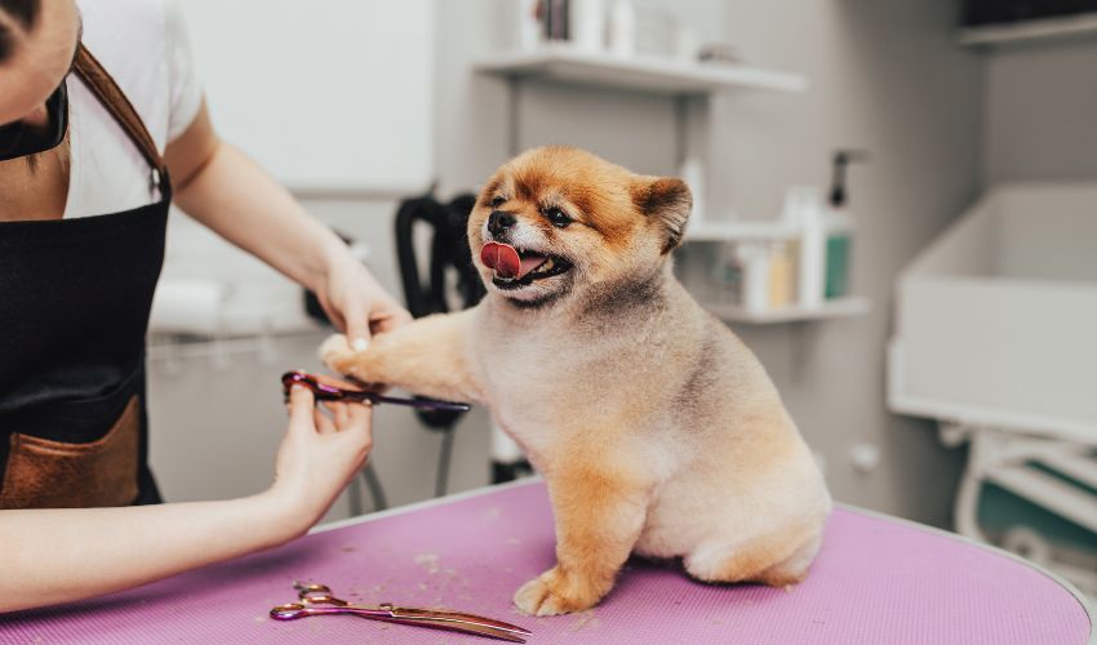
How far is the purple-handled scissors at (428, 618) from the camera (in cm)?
73.6
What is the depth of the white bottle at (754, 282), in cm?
219.5
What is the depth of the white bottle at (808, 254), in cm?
229.7
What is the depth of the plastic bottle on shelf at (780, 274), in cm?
225.2
